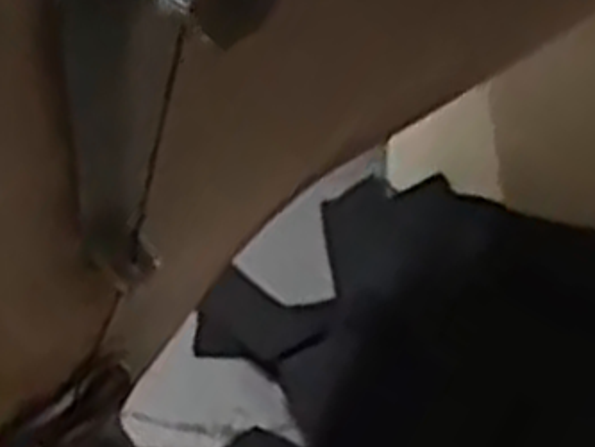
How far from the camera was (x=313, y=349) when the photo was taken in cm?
40.6

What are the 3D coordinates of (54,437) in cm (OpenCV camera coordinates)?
(-3.1, 2.7, 17.6)

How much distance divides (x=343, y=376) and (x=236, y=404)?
3.2 centimetres

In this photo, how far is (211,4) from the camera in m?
0.131

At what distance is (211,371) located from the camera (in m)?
0.408

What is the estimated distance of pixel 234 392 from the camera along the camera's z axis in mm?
401

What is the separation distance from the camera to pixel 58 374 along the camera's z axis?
0.173 meters

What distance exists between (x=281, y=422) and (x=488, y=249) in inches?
3.37

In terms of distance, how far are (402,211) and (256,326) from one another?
0.207 feet

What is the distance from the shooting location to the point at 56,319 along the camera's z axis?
0.560ft

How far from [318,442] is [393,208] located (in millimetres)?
95

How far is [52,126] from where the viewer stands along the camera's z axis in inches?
6.11

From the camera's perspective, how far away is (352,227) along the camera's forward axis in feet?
1.449

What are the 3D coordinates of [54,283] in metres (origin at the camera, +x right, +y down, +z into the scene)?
(-0.029, 0.007, 0.169)

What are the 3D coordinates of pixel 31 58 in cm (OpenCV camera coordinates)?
(-2.8, -1.7, 14.9)

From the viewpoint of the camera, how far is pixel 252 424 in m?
0.394
